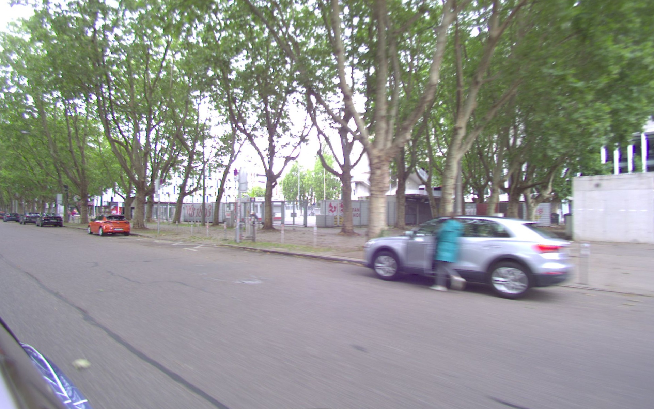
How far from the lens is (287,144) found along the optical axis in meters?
34.1

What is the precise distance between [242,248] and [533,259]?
458 inches

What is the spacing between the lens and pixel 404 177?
7144cm

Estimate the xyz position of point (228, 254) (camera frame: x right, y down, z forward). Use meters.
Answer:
(-3.68, 1.96, 13.41)

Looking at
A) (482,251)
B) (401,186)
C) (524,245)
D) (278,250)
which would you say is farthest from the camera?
(401,186)

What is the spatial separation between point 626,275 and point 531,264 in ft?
17.4

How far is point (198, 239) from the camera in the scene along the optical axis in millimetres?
20972

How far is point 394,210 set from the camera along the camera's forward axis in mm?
36172

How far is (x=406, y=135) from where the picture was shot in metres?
11.8

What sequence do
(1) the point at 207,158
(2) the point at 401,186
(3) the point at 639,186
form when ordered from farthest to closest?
(2) the point at 401,186
(1) the point at 207,158
(3) the point at 639,186

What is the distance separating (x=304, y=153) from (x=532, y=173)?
22.9 meters

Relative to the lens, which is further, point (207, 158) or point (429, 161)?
point (207, 158)

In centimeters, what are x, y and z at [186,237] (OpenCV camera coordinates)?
(-878, 217, 2198)

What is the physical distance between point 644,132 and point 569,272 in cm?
2030

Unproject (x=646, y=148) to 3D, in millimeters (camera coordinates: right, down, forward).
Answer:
(44130, -7282, 46173)

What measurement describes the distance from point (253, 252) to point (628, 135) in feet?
80.2

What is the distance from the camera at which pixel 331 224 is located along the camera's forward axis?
31.2 metres

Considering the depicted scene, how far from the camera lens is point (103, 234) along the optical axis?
2217 cm

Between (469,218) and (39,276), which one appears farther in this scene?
(39,276)

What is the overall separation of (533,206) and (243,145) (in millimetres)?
30231

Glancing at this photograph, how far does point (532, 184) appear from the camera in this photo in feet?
109

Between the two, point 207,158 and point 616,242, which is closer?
point 616,242

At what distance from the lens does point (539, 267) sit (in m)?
6.15
